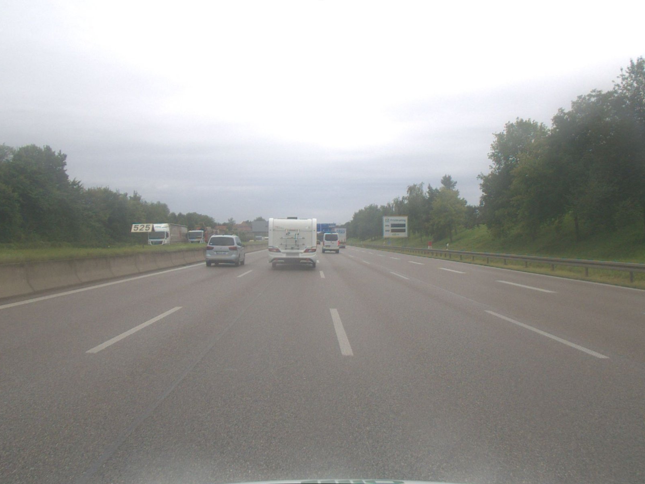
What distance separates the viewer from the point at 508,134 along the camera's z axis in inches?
2773

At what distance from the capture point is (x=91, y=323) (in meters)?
11.6

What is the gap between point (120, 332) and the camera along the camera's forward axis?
34.2 feet

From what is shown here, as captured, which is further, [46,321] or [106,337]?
[46,321]

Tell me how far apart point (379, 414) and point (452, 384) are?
161 centimetres

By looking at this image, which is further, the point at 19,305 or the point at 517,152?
the point at 517,152

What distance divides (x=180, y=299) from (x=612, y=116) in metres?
41.7

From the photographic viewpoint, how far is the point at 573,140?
5809 centimetres

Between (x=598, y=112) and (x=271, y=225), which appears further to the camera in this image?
(x=598, y=112)

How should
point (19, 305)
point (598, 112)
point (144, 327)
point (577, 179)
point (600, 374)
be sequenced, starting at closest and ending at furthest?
point (600, 374) → point (144, 327) → point (19, 305) → point (598, 112) → point (577, 179)

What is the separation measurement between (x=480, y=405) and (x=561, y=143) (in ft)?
191

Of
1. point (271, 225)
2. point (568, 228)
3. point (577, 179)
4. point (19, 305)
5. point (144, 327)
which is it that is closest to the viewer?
point (144, 327)

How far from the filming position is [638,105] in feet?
149

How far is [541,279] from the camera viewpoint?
26678 millimetres

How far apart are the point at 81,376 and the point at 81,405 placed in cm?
120

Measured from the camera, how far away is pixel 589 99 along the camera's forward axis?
57.6 metres

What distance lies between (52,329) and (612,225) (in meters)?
46.4

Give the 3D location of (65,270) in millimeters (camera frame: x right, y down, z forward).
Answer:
(-7777, 815, 19628)

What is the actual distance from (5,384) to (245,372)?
250 centimetres

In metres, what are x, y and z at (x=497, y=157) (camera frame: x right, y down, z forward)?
(19.16, -8.79, 71.34)

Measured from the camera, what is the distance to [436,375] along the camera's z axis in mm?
7526

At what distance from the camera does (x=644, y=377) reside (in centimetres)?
748

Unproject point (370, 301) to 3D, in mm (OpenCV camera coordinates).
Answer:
(1205, 1428, 16426)
